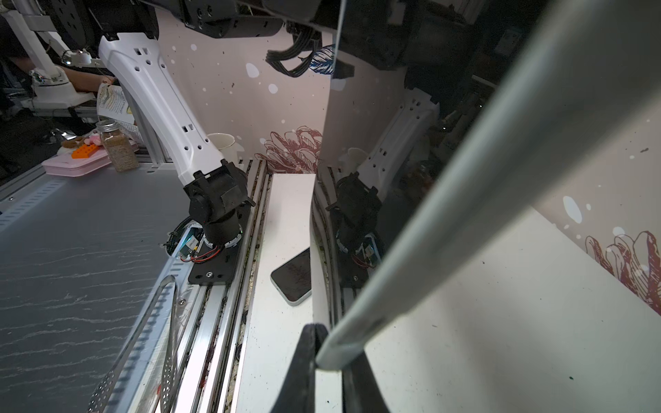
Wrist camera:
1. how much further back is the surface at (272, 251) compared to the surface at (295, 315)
Something like 92 mm.
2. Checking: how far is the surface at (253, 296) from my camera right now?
386 mm from the camera.
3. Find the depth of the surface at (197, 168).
Around 347 mm.
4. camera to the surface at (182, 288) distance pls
I'd say 381 mm.
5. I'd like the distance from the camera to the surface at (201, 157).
Close to 352 mm.
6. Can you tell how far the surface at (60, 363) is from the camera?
Depth: 293 mm.
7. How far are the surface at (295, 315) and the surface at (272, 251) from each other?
132 mm
